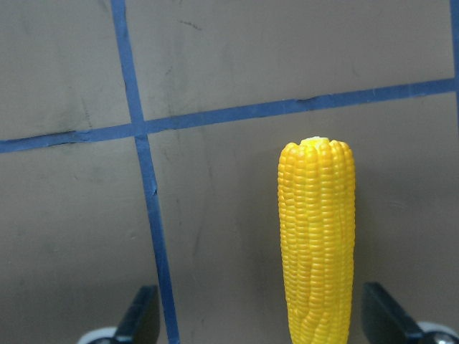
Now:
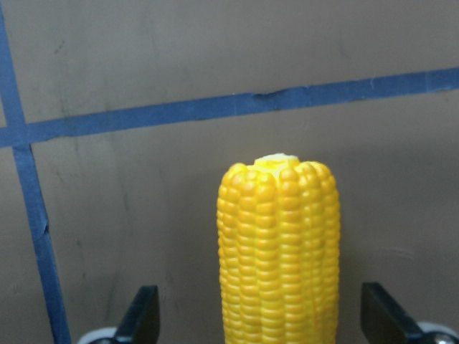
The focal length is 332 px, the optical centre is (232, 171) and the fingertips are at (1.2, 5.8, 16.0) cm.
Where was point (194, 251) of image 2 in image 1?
[256, 205]
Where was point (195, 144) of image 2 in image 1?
[257, 133]
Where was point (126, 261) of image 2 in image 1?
[209, 214]
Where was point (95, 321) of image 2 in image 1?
[187, 255]
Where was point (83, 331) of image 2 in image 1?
[178, 263]
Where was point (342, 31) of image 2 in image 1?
[354, 59]
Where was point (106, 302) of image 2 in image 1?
[195, 242]
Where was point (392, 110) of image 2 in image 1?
[387, 109]
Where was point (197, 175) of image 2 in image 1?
[258, 153]
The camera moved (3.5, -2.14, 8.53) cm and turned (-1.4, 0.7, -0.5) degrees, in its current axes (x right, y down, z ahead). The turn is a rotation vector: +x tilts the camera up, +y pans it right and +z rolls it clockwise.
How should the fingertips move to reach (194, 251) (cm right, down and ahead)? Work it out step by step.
Match in image 1: (256, 205)
Lens distortion: small
Corrected for the turn = (256, 205) rotated by (1.4, -0.7, 0.5) degrees = (252, 197)
Shift in x = 252 - 194 = 58 px
Pixels from centre = 252 - 232 = 20 px
Depth = (focal length * move right - pixels from centre * move ahead) / shift = (332 * 3.5 - 20 * 8.53) / 58 = (1162 - 170.6) / 58 = 991.4 / 58 = 17.1 cm
Right of the camera = (x - centre x) * depth / focal length = (194 - 232) * 17.1 / 332 = -2.0 cm
Down from the camera = (y - centre y) * depth / focal length = (251 - 171) * 17.1 / 332 = 4.1 cm
Offset = (right, down, depth) - fingertips = (-2.0, 4.1, 17.1) - (1.2, 5.8, 16.0) = (-3.2, -1.7, 1.1) cm
Would closing now pinch that exact spot? maybe
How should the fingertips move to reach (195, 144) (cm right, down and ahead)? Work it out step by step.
Match in image 1: (257, 133)
Lens distortion: small
Corrected for the turn = (257, 133) rotated by (1.4, -0.7, 0.5) degrees = (253, 125)
Shift in x = 253 - 195 = 58 px
Pixels from centre = 253 - 232 = 21 px
Depth = (focal length * move right - pixels from centre * move ahead) / shift = (332 * 3.5 - 21 * 8.53) / 58 = (1162 - 179.13) / 58 = 982.87 / 58 = 16.9 cm
Right of the camera = (x - centre x) * depth / focal length = (195 - 232) * 16.9 / 332 = -1.9 cm
Down from the camera = (y - centre y) * depth / focal length = (144 - 171) * 16.9 / 332 = -1.4 cm
Offset = (right, down, depth) - fingertips = (-1.9, -1.4, 16.9) - (1.2, 5.8, 16.0) = (-3.1, -7.2, 0.9) cm
Would closing now pinch that exact spot? no
